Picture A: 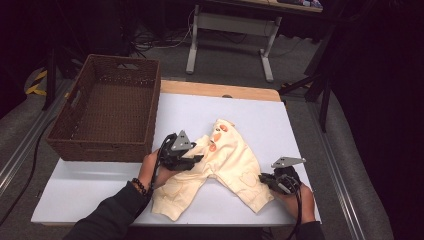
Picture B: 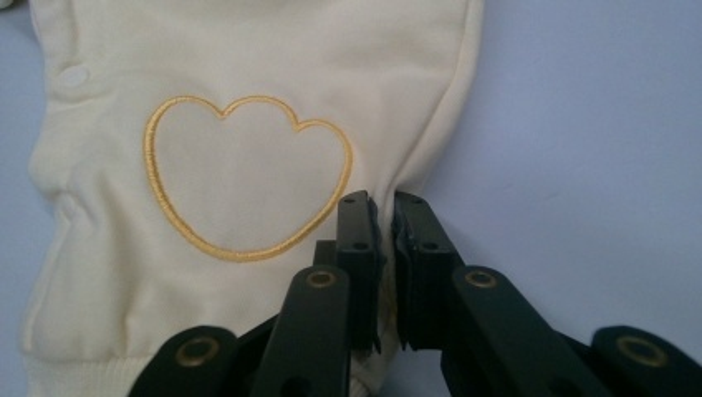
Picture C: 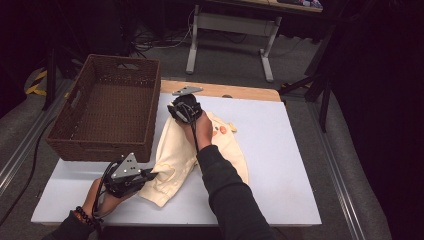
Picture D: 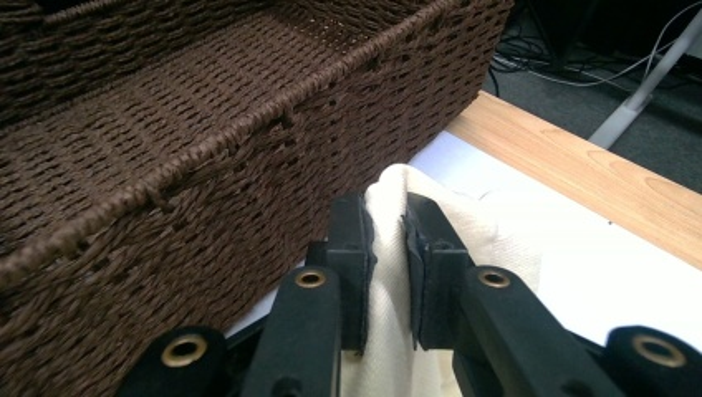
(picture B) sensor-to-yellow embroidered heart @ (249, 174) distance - 10.0 centimeters
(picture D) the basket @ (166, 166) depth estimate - 11.0 centimeters
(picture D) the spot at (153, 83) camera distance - 32.5 centimeters
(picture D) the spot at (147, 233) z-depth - 11.8 centimeters
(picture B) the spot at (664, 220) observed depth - 11.6 centimeters
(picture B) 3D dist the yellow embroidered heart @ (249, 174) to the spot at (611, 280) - 11.3 centimeters
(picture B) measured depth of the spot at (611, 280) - 11.0 centimeters
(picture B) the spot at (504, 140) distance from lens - 12.8 centimeters
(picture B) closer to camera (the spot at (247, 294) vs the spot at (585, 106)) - the spot at (247, 294)
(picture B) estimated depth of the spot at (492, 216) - 11.8 centimeters
